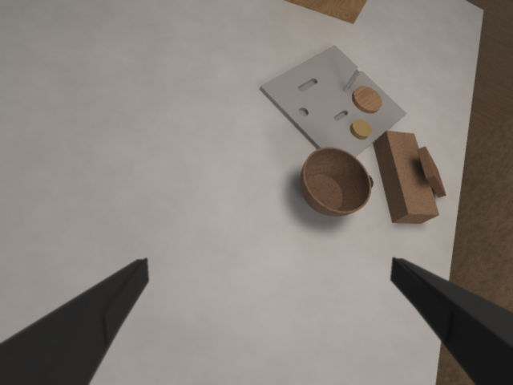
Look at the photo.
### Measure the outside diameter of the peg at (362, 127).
3 cm

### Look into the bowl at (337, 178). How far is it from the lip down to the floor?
4 cm

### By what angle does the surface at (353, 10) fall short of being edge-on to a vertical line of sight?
0 deg

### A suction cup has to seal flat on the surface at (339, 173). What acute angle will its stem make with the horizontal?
28 deg

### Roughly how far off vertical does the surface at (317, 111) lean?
90 deg

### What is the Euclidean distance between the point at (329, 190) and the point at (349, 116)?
14 cm

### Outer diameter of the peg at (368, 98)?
5 cm

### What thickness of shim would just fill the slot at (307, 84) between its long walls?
1 cm

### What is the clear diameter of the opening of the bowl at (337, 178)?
9 cm

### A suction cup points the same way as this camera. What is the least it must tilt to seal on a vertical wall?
61 deg

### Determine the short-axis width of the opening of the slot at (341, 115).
1 cm

